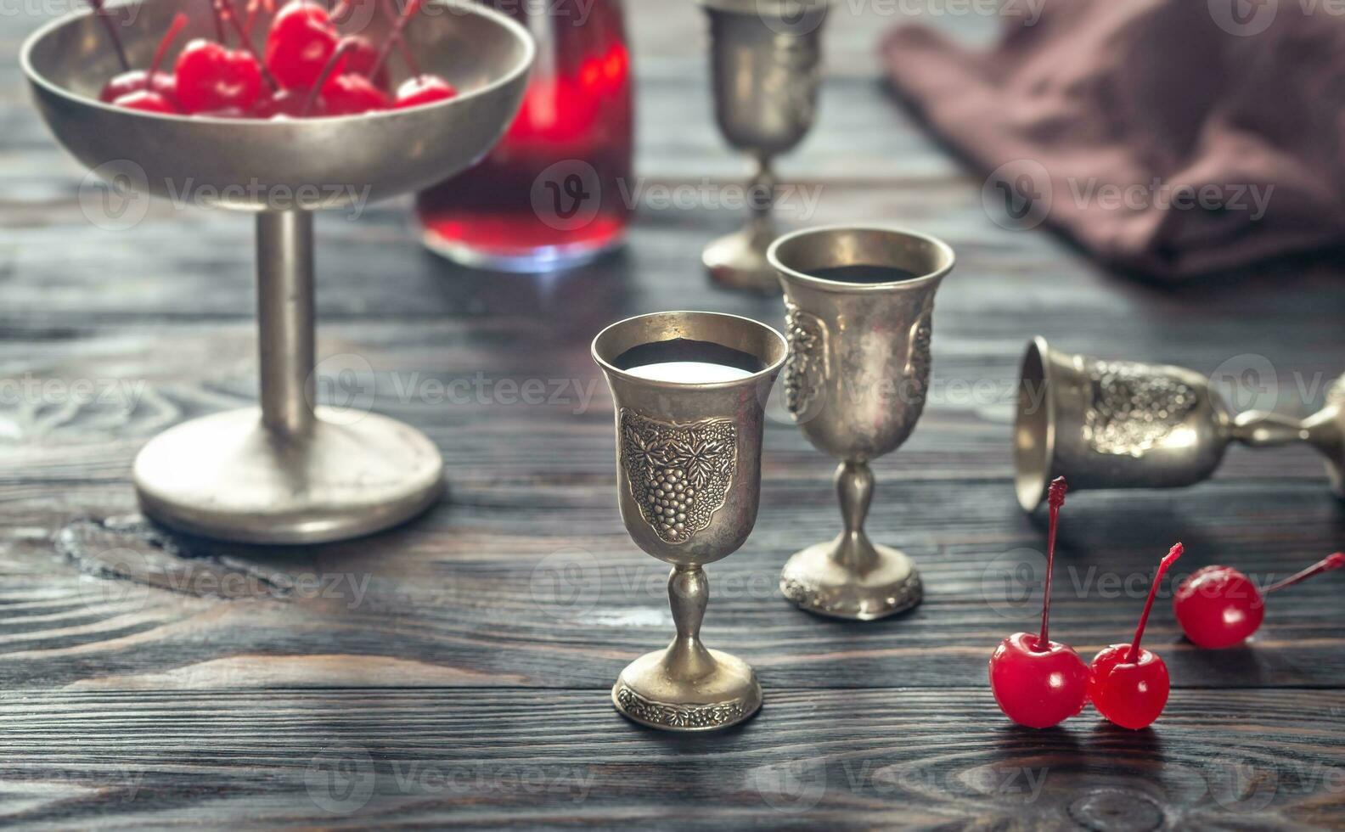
Camera-wise, the goblet foot at 287,477 or the maraschino cherry at 1041,660, which is closer?
From the camera's viewpoint, the closer of the goblet foot at 287,477 and the maraschino cherry at 1041,660 is the maraschino cherry.
Before I do anything, I need to know how wide the maraschino cherry at 1041,660 is.
The maraschino cherry at 1041,660 measures 0.019 m across.
Can you estimate how long the goblet foot at 287,477 is?
The longest measurement of the goblet foot at 287,477 is around 0.074 m.
Check the length of the cherry stem at 1050,558.
The span of the cherry stem at 1050,558 along its longest direction is 0.035 m.
Judging true size rather than image size, which is larger, the engraved silver goblet at 690,502 or the maraschino cherry at 1041,660?
Of the two objects, the engraved silver goblet at 690,502 and the maraschino cherry at 1041,660, the larger is the engraved silver goblet.
Give an estimate of the distance between the cherry stem at 1050,558 and the goblet stem at 284,319.
Measured point to point, the cherry stem at 1050,558 and the goblet stem at 284,319 are 0.202 m apart.
